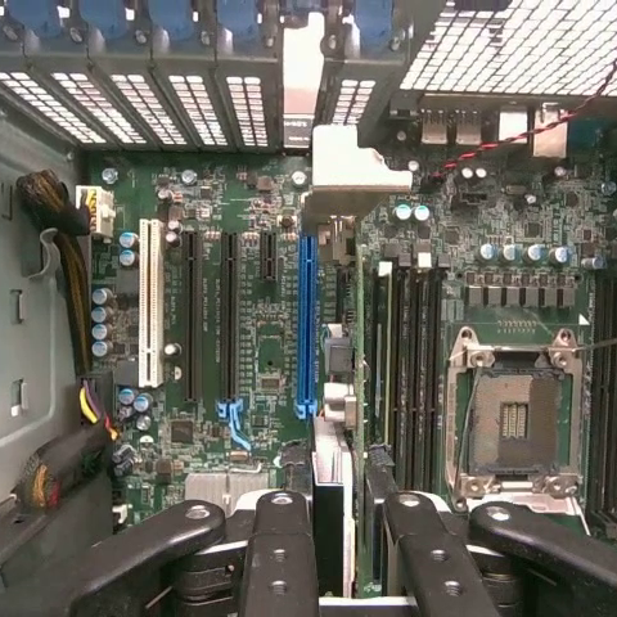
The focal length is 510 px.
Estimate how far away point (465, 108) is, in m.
0.251
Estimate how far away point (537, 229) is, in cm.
27.4
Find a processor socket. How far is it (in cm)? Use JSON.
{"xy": [513, 414], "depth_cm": 27.8}
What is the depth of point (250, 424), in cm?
27.4
